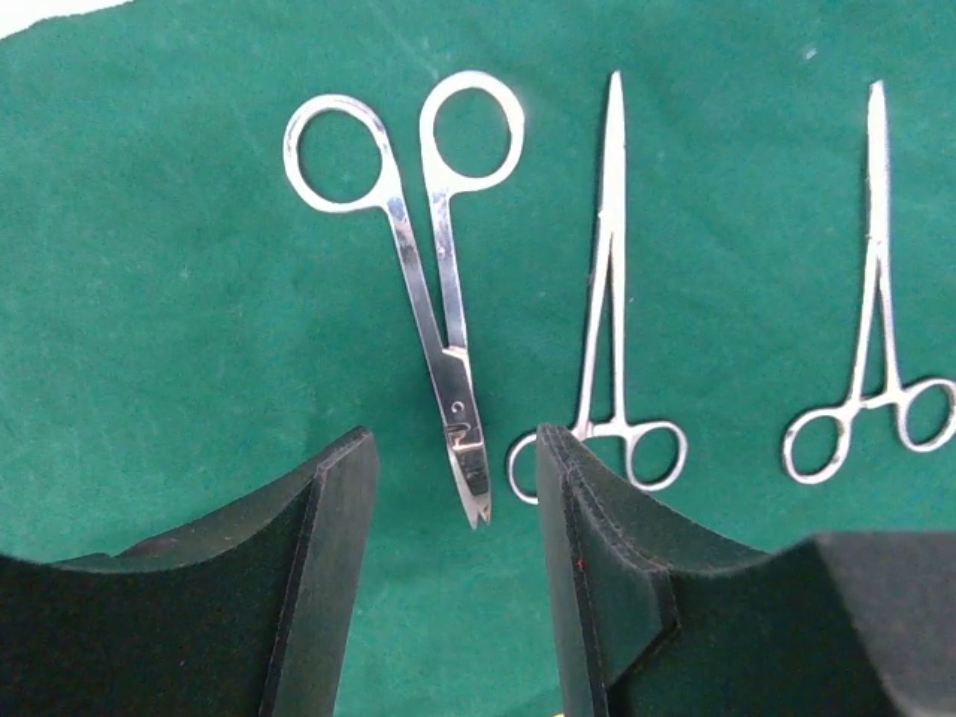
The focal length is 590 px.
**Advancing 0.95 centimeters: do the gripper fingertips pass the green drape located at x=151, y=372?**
no

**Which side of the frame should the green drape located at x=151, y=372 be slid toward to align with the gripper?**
right

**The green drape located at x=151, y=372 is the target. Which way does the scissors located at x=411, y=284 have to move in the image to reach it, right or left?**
left

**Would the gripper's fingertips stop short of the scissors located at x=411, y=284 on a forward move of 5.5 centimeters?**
no

